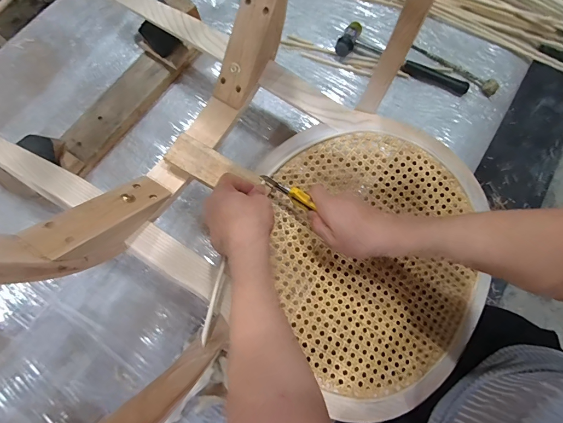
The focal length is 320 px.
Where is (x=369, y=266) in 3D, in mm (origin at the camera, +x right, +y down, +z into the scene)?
(143, 87, 515)

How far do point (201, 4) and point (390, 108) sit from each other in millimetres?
503

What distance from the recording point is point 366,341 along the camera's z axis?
49.2 centimetres

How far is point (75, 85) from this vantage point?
719 mm

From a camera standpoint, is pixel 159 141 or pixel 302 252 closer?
pixel 302 252

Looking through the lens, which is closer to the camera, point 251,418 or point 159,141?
point 251,418

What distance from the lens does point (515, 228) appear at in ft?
1.055

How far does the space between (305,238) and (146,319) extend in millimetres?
313

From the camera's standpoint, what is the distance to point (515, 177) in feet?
4.516

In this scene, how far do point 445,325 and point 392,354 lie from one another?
0.110m

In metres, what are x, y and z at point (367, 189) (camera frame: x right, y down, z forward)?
(0.143, -0.037, 0.519)

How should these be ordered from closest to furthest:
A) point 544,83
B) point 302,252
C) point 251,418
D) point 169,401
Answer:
1. point 251,418
2. point 169,401
3. point 302,252
4. point 544,83

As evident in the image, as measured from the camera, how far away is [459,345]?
1.751ft

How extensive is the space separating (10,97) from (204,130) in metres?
0.509

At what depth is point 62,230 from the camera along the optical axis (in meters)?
0.386

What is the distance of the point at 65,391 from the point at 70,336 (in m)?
0.083

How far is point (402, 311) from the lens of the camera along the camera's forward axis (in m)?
0.513

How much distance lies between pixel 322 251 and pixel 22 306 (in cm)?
52.4

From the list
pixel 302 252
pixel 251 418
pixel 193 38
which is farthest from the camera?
pixel 193 38

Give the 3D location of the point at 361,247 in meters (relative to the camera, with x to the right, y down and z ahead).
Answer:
(0.105, 0.045, 0.412)

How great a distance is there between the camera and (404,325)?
1.674 feet

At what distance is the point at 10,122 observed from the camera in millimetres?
710

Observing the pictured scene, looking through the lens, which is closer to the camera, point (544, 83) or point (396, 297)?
point (396, 297)
